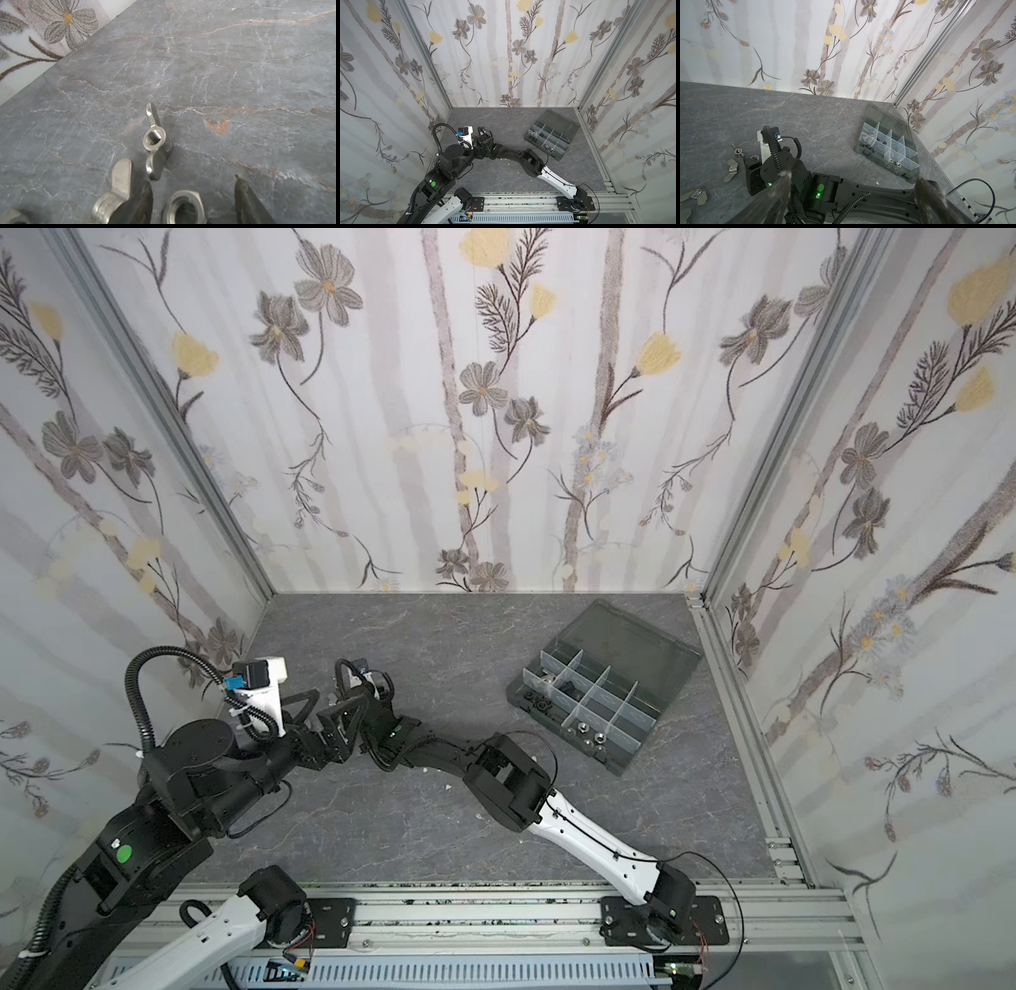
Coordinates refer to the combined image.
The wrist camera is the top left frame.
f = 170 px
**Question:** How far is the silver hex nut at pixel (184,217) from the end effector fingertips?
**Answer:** It measures 18 mm.

